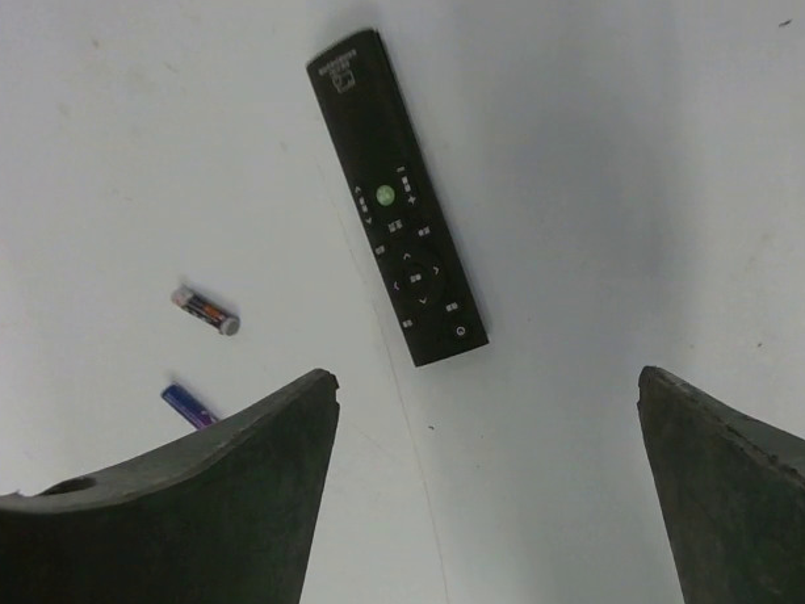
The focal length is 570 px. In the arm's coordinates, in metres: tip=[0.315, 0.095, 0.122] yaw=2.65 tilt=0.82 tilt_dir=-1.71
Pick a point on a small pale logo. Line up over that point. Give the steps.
Small pale logo: pixel (346, 72)
Spot straight below the gripper: (575, 323)
Offset right in the picture ≈ -0.103 m
Offset up in the picture ≈ 0.113 m
Picture right, in the arm's axes = (cos(yaw), sin(yaw)) = (cos(2.65), sin(2.65)) = (-0.882, 0.472)
Picture up, in the arm's axes = (-sin(yaw), cos(yaw)) = (-0.472, -0.882)
Move = offset right * picture right + offset up * picture up = -0.103 * (-0.882, 0.472) + 0.113 * (-0.472, -0.882) = (0.038, -0.148) m
Goal = tip + move = (0.315, 0.095) + (0.038, -0.148) = (0.353, -0.053) m
Length of the move = sqrt(0.038^2 + (-0.148)^2) = 0.153 m
Lined up before moving (within 0.02 m)? 0.153 >= 0.02, so no
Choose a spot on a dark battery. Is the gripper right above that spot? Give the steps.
Dark battery: pixel (206, 311)
Spot straight below the gripper: (575, 323)
Offset right in the picture ≈ -0.204 m
Offset up in the picture ≈ -0.003 m
Picture right, in the arm's axes = (cos(yaw), sin(yaw)) = (cos(2.65), sin(2.65)) = (-0.882, 0.472)
Picture up, in the arm's axes = (-sin(yaw), cos(yaw)) = (-0.472, -0.882)
Move = offset right * picture right + offset up * picture up = -0.204 * (-0.882, 0.472) + (-0.003) * (-0.472, -0.882) = (0.181, -0.094) m
Goal = tip + move = (0.315, 0.095) + (0.181, -0.094) = (0.496, 0.001) m
Length of the move = sqrt(0.181^2 + (-0.094)^2) = 0.204 m
Lined up (within 0.02 m)? 0.204 >= 0.02, so no
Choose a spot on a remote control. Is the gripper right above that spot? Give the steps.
Remote control: pixel (398, 197)
Spot straight below the gripper: (575, 323)
Offset right in the picture ≈ -0.079 m
Offset up in the picture ≈ 0.056 m
Picture right, in the arm's axes = (cos(yaw), sin(yaw)) = (cos(2.65), sin(2.65)) = (-0.882, 0.472)
Picture up, in the arm's axes = (-sin(yaw), cos(yaw)) = (-0.472, -0.882)
Move = offset right * picture right + offset up * picture up = -0.079 * (-0.882, 0.472) + 0.056 * (-0.472, -0.882) = (0.043, -0.087) m
Goal = tip + move = (0.315, 0.095) + (0.043, -0.087) = (0.358, 0.008) m
Length of the move = sqrt(0.043^2 + (-0.087)^2) = 0.097 m
Lined up (within 0.02 m)? 0.097 >= 0.02, so no
